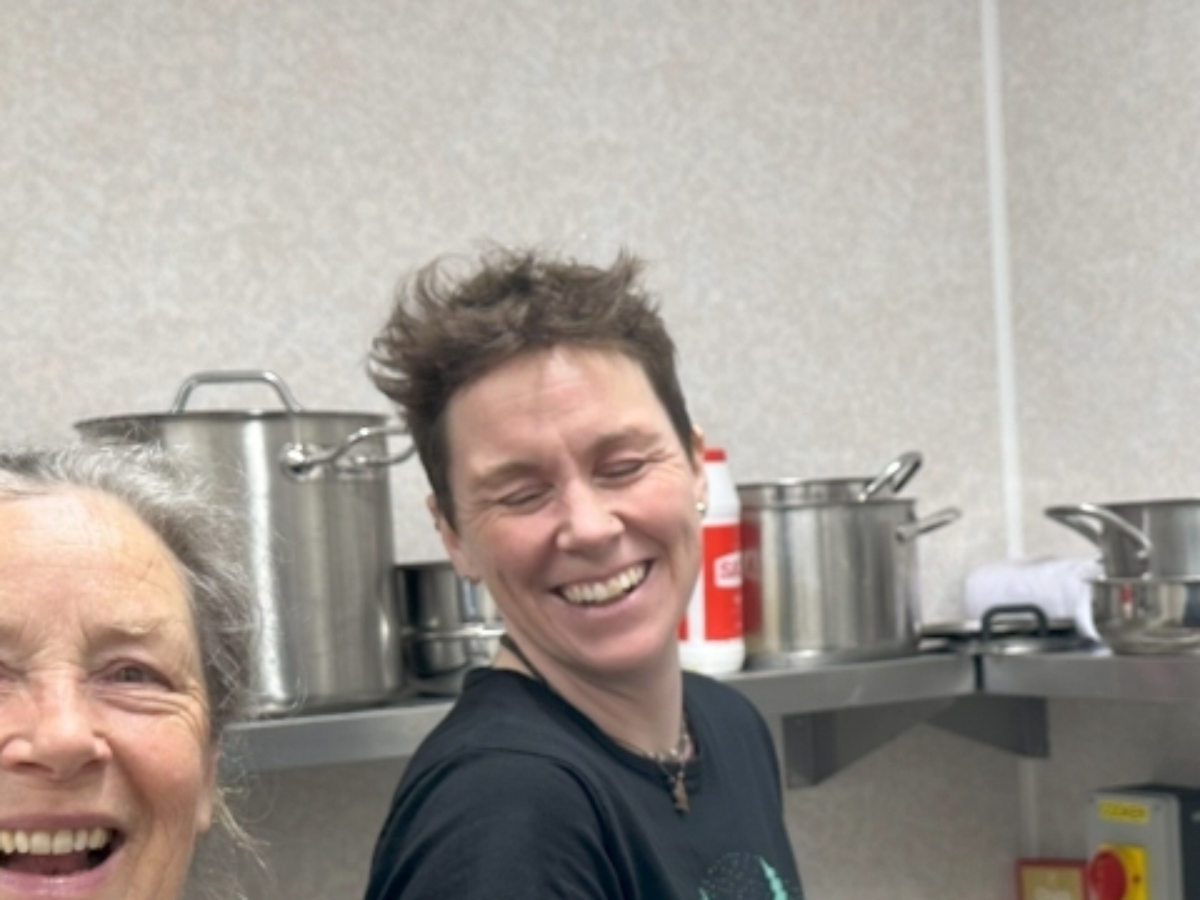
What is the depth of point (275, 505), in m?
1.713
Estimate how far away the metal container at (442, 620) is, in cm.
185.5
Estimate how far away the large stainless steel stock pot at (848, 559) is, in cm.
204.9
